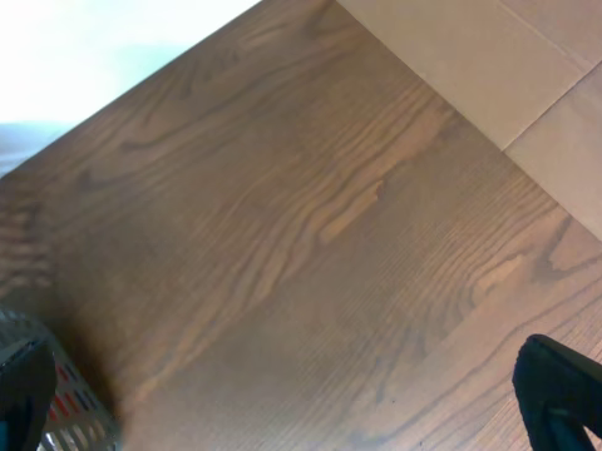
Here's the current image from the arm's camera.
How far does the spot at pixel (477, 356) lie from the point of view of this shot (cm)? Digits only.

49

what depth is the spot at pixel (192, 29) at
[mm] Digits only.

570

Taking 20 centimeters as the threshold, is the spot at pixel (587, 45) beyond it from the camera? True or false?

True

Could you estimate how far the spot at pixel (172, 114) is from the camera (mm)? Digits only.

567

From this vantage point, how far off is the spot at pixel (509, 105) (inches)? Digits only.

20

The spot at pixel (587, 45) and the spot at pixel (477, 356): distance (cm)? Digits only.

35

